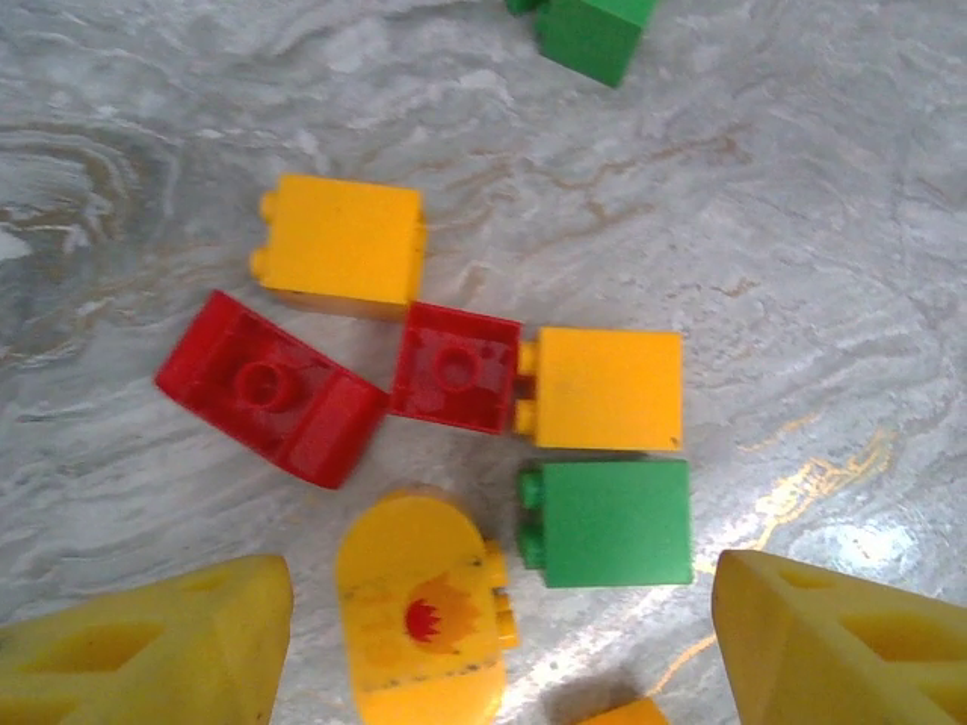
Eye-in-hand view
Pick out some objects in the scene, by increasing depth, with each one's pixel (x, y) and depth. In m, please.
- yellow toy block: [426, 621], 0.147 m
- green toy block: [621, 523], 0.152 m
- yellow toy block: [594, 388], 0.155 m
- yellow toy block: [337, 246], 0.156 m
- red toy block: [253, 381], 0.163 m
- red toy block: [455, 367], 0.167 m
- green toy block: [599, 40], 0.180 m

